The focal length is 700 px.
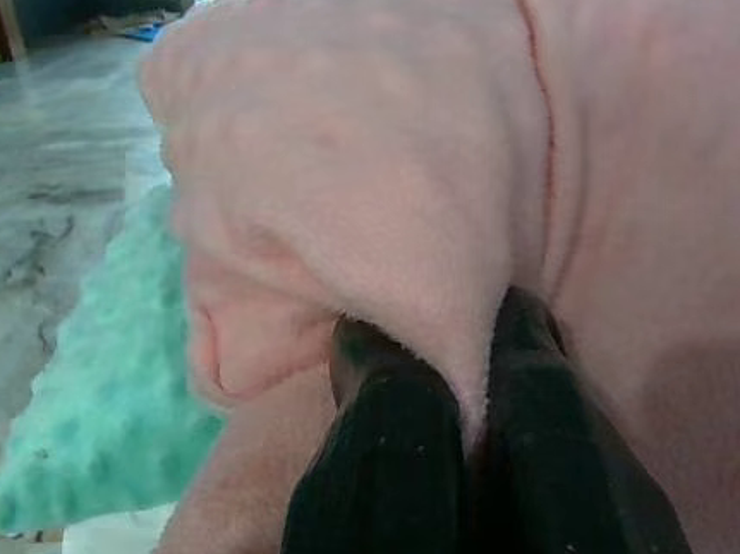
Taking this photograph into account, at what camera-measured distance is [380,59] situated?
0.107 m

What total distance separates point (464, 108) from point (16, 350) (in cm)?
91.3

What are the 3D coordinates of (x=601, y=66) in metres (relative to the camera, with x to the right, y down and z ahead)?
(0.039, -0.035, 0.115)

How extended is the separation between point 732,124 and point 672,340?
0.039 m

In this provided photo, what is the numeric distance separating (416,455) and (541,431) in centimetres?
1.2

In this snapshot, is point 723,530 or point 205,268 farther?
point 205,268

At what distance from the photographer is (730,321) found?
9.2 centimetres

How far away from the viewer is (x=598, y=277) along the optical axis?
0.326 ft

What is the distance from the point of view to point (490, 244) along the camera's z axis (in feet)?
0.272

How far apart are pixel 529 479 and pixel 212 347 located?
0.068 m

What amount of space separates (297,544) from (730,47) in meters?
0.106

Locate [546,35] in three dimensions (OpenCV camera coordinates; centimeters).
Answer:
(3.0, -4.1, 11.6)

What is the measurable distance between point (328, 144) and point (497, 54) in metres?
0.033

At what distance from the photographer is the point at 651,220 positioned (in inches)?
4.03

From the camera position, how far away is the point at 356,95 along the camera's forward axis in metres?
0.103

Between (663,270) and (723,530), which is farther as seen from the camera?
(663,270)

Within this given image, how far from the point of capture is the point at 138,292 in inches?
11.30

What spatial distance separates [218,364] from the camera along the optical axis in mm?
115

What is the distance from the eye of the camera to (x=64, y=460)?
0.810 ft

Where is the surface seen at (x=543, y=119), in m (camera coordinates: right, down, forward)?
(0.027, -0.024, 0.106)
